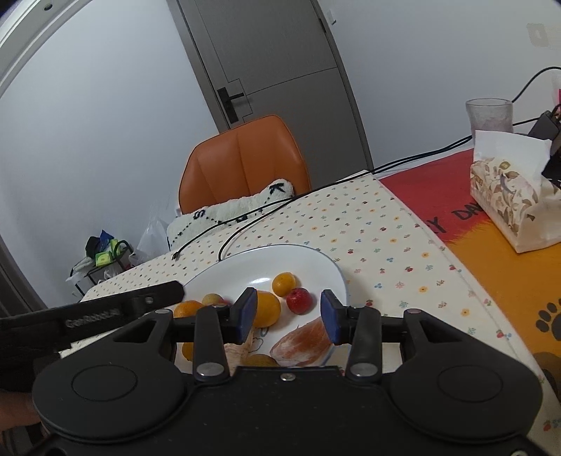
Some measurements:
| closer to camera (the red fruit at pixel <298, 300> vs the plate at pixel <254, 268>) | the red fruit |
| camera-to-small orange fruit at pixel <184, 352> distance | 213 millimetres |
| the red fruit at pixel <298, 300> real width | 23 millimetres |
